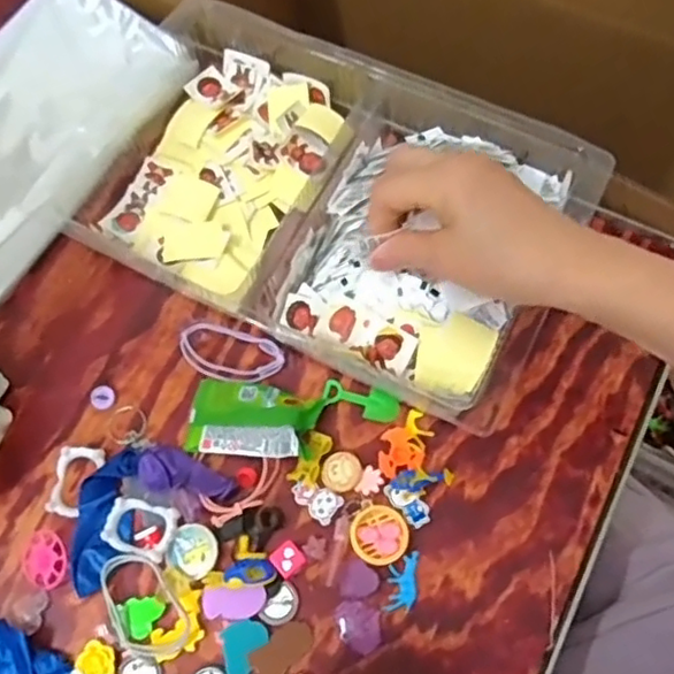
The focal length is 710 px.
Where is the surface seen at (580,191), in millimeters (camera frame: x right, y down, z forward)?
(162, -97, 478)

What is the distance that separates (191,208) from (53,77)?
0.16 metres

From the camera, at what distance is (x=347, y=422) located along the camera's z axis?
17.60 inches

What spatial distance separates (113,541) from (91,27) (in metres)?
0.38

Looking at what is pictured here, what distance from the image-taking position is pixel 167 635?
1.311ft

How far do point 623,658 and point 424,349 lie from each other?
0.24 m

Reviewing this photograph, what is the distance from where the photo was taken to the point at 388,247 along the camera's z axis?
15.93 inches

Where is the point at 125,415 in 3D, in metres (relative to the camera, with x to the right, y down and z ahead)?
(-0.135, 0.050, 0.451)

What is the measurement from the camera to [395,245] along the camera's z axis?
400 millimetres

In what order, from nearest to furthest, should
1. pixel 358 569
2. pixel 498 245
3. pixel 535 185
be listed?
1. pixel 498 245
2. pixel 358 569
3. pixel 535 185

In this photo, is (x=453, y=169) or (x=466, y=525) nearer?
(x=453, y=169)

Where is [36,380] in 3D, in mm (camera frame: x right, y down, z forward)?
(-199, 29, 468)

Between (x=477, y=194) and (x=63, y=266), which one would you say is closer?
(x=477, y=194)

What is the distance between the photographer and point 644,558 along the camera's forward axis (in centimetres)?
49.2

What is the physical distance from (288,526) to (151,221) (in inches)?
9.00

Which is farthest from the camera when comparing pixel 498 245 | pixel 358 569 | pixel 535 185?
pixel 535 185

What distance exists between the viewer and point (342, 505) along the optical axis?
42.5cm

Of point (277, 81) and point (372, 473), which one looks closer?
point (372, 473)

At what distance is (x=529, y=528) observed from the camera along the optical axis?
0.42 meters

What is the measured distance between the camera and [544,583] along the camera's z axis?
40.7 cm

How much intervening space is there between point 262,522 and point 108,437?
114 mm

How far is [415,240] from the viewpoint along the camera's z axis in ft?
1.27

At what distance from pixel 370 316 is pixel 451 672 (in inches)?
7.99
